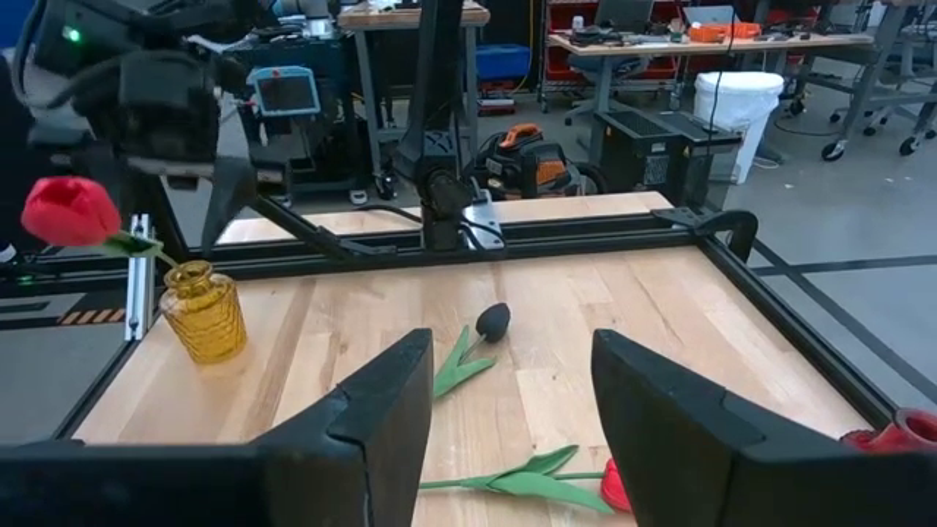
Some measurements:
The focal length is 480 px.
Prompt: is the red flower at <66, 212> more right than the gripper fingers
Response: no

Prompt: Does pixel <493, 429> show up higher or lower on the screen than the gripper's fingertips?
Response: lower

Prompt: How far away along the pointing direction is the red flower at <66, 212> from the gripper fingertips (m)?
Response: 0.214 metres

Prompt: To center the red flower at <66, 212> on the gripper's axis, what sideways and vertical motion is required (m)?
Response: 0.286 metres left, 0.023 metres down

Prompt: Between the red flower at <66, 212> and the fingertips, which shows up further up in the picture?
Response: the red flower at <66, 212>

